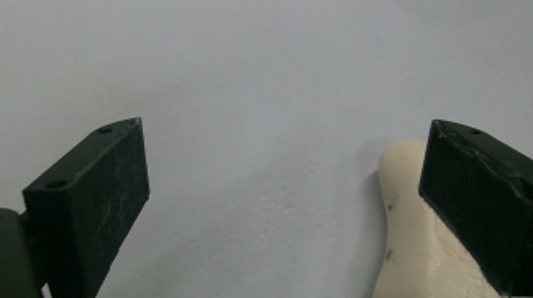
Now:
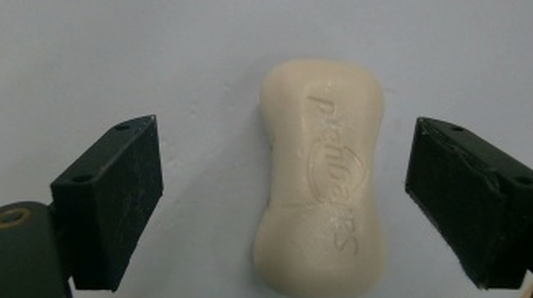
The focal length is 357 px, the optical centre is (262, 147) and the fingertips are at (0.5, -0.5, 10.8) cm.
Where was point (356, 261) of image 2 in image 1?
out of view
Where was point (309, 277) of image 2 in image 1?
out of view
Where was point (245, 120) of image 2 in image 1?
[357, 186]
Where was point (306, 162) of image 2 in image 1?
[434, 217]
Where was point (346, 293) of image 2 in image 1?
out of view
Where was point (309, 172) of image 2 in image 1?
[437, 227]
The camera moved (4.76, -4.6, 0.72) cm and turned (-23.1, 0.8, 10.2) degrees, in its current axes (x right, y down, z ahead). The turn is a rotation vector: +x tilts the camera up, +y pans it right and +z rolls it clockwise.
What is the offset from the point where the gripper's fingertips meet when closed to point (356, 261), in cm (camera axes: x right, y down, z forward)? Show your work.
Match in image 1: out of view, so can't triangulate
Depth ~ 12.5 cm
Right of the camera = (x - centre x) * depth / focal length = (356 - 262) * 12.5 / 357 = 3.3 cm
Down from the camera = (y - centre y) * depth / focal length = (261 - 147) * 12.5 / 357 = 4.0 cm
From the fingertips = (right, down, depth) - fingertips = (3.3, 4.0, 12.5) - (0.5, -0.5, 10.8) = (2.8, 4.5, 1.7) cm
Between the fingers? no
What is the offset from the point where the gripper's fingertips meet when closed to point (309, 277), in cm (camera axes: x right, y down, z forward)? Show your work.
Match in image 1: out of view, so can't triangulate
Depth ~ 12.5 cm
Right of the camera = (x - centre x) * depth / focal length = (309 - 262) * 12.5 / 357 = 1.6 cm
Down from the camera = (y - centre y) * depth / focal length = (277 - 147) * 12.5 / 357 = 4.6 cm
From the fingertips = (right, down, depth) - fingertips = (1.6, 4.6, 12.5) - (0.5, -0.5, 10.8) = (1.1, 5.1, 1.7) cm
Between the fingers? no
